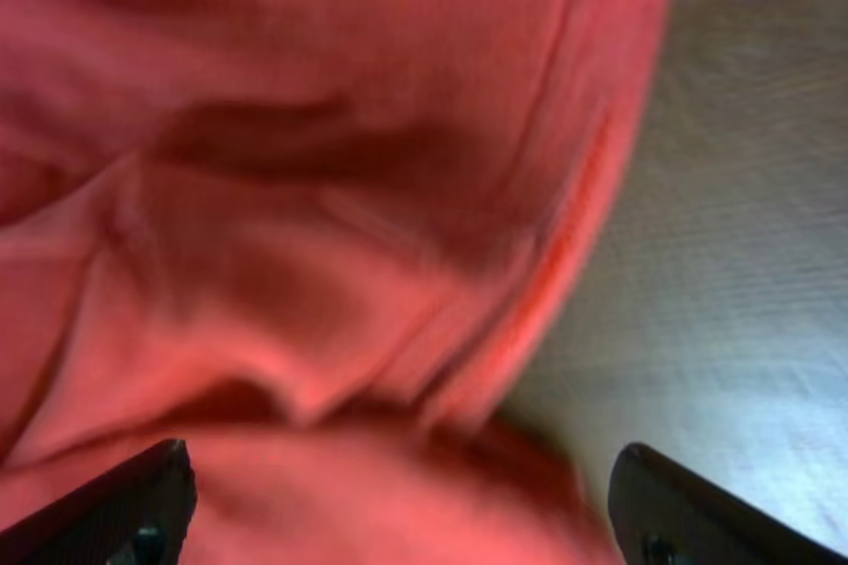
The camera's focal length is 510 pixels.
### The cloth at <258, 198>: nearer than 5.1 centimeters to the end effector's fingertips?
no

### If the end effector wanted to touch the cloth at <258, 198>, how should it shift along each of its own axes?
4.3 centimeters left / 3.1 centimeters up / 7.5 centimeters forward

